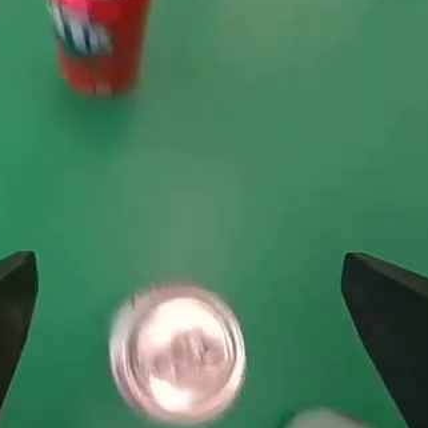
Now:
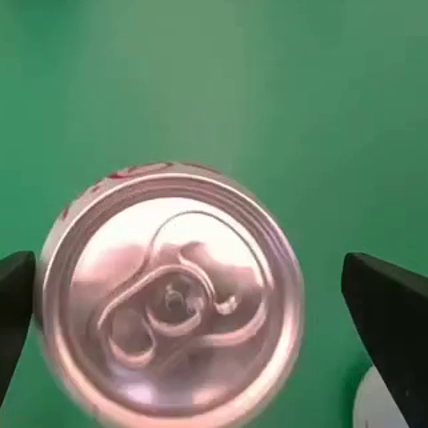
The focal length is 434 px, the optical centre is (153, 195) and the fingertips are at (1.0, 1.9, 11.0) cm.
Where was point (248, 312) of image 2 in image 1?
[218, 360]
